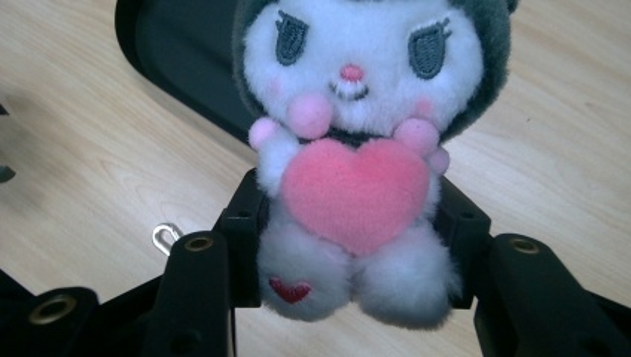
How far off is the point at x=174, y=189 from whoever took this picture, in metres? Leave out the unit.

0.307

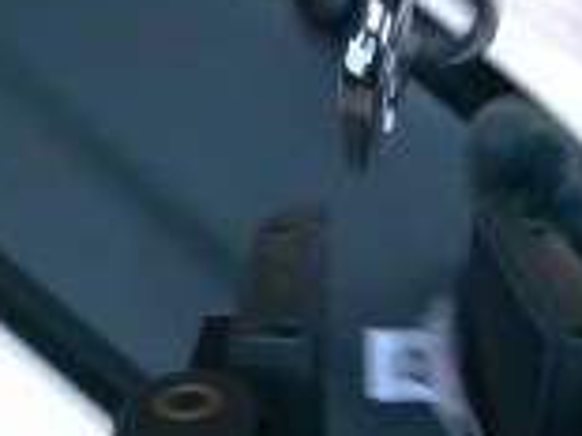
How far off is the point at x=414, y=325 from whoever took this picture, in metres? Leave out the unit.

0.265

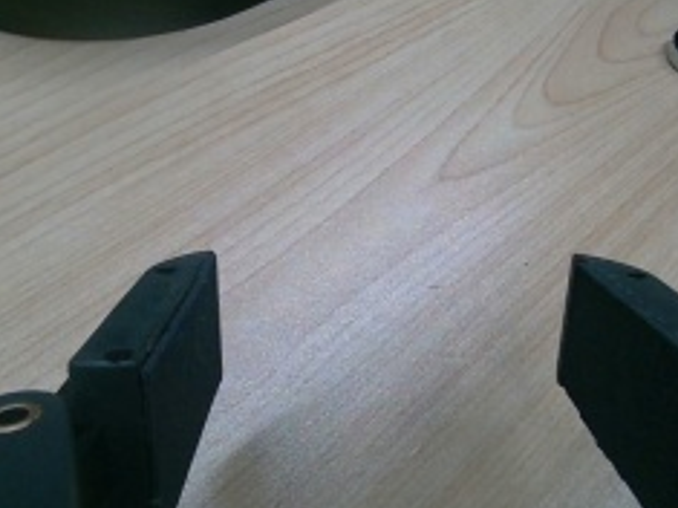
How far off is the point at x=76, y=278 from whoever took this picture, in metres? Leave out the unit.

0.138

